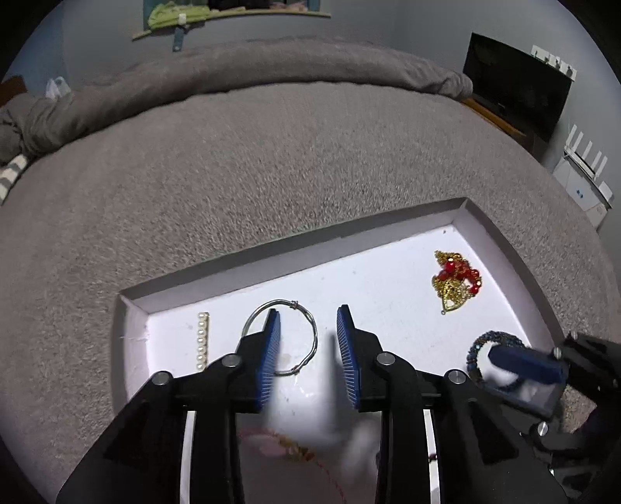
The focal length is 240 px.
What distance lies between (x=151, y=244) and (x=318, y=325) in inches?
6.31

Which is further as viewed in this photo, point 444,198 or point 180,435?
point 444,198

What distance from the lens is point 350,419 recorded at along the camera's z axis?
0.368 ft

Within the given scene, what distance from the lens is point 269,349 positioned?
0.09m

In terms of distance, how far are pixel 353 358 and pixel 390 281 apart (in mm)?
99

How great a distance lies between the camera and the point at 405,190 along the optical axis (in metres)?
0.24

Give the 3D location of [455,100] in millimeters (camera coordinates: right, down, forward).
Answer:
(544, -585, 631)

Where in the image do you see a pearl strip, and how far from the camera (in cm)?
(202, 341), 13.6 cm

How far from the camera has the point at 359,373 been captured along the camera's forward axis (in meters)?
0.07

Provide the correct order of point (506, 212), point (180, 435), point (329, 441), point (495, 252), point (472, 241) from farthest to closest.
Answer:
point (506, 212) > point (472, 241) > point (495, 252) > point (329, 441) > point (180, 435)

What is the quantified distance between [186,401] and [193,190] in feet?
0.71

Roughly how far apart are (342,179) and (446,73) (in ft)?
2.62

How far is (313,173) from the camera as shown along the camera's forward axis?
24.6cm

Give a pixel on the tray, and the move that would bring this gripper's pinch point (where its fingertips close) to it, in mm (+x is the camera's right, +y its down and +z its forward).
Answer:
(271, 257), offset (-24, -34, 20)

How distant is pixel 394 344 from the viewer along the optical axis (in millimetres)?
141

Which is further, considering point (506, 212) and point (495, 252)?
point (506, 212)

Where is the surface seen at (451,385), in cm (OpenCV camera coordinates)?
(4.8, 4.3, 6.2)

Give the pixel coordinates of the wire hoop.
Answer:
(280, 339)

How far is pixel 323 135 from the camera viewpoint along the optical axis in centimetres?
30.5

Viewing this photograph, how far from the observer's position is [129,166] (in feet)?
0.85
